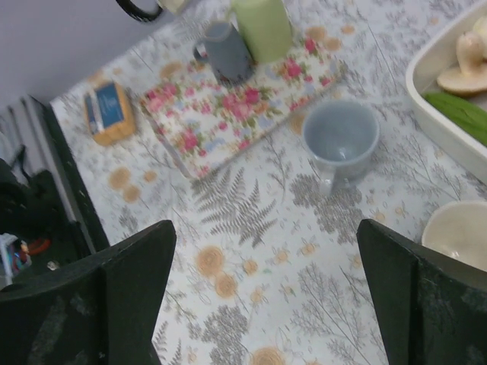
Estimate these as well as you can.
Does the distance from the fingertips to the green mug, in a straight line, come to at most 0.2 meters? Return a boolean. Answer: false
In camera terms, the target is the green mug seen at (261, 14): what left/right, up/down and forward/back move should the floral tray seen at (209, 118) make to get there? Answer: right: 0.084 meters, up: 0.141 meters, back: 0.053 meters
